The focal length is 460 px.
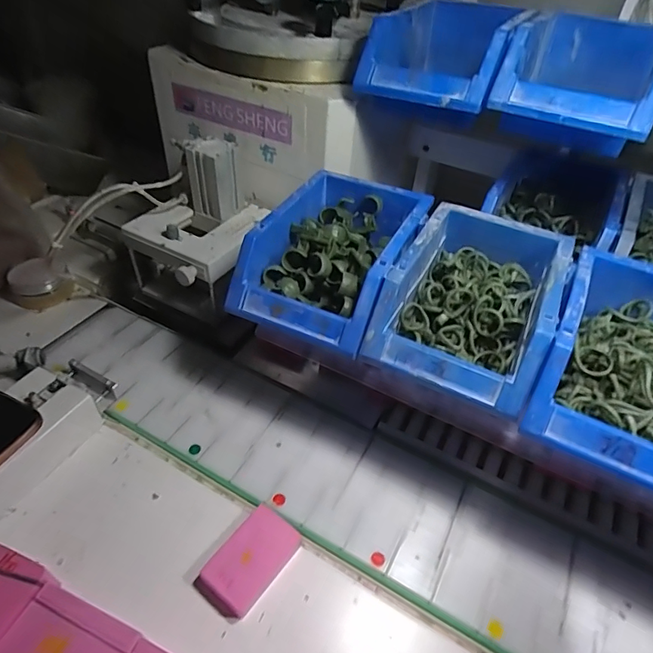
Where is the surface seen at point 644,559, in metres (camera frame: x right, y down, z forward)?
(0.268, 0.196, 0.389)

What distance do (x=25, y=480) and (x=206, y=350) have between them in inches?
8.37

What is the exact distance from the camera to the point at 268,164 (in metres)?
0.53

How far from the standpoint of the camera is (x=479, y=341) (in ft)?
1.22

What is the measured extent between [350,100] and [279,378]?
0.30 m

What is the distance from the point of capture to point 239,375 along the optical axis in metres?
0.52

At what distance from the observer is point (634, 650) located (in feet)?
1.10

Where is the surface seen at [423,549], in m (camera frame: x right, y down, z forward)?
(0.080, 0.184, 0.381)

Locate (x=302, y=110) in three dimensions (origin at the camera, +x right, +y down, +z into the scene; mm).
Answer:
(-24, -219, 470)

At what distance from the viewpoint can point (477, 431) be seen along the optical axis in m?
0.36

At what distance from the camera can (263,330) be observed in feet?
1.36

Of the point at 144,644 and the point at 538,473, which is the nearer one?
the point at 144,644

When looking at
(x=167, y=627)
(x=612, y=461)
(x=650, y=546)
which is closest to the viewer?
(x=612, y=461)

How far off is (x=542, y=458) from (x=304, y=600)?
0.21 metres

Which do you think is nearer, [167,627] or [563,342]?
[563,342]

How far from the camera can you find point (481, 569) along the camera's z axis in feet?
1.22

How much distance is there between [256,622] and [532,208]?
0.48 meters

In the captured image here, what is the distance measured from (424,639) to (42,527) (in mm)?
320

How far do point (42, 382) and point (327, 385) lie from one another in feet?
0.94

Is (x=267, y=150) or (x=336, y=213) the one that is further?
(x=267, y=150)

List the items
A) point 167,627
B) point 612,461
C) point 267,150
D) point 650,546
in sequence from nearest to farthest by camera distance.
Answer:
point 612,461
point 167,627
point 650,546
point 267,150

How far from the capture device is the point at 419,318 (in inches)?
15.34

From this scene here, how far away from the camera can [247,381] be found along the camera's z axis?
0.51 metres
